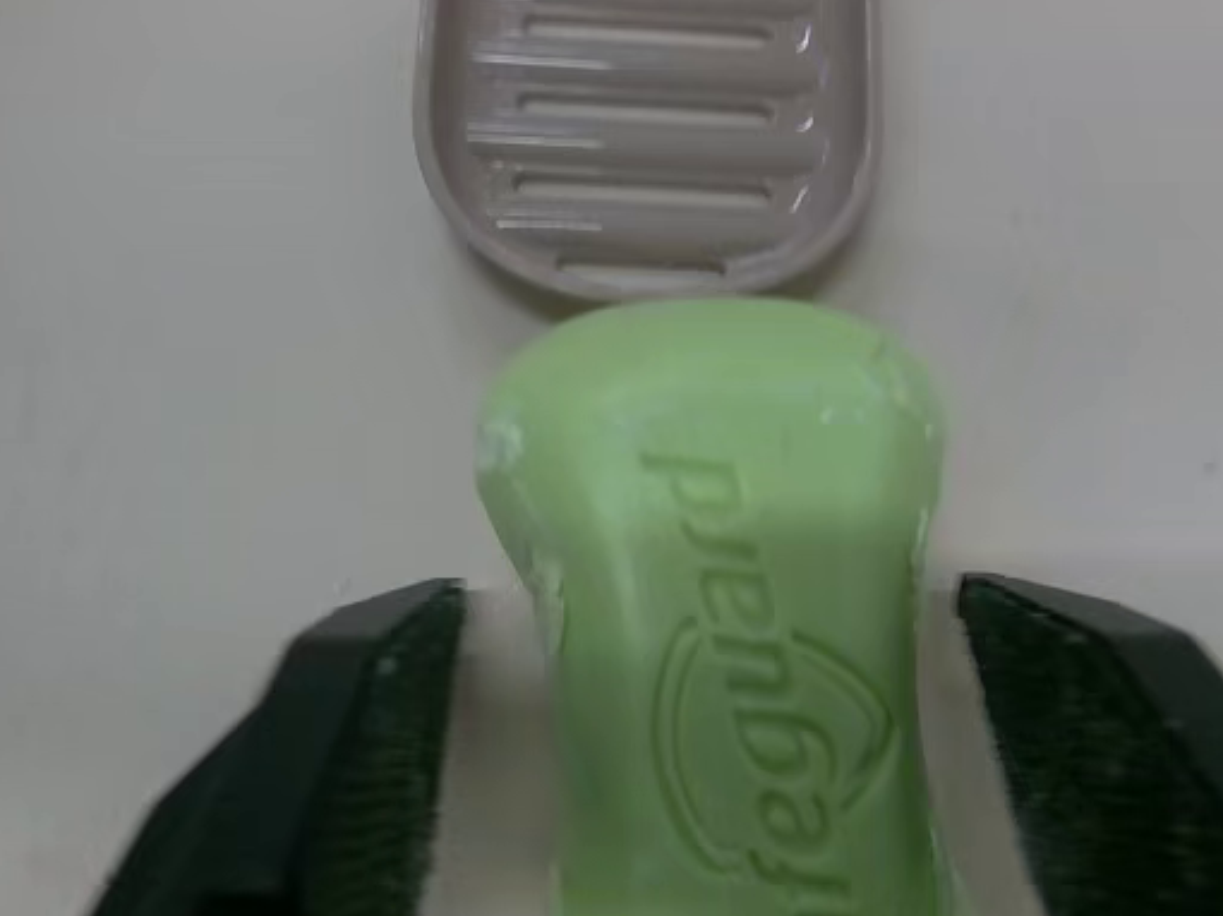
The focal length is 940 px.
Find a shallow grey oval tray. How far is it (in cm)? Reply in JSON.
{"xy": [639, 130], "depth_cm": 11.1}
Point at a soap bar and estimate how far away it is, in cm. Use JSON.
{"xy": [708, 473], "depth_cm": 8.4}
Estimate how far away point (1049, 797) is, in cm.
8.1
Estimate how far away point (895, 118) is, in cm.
11.8
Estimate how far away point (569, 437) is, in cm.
8.6
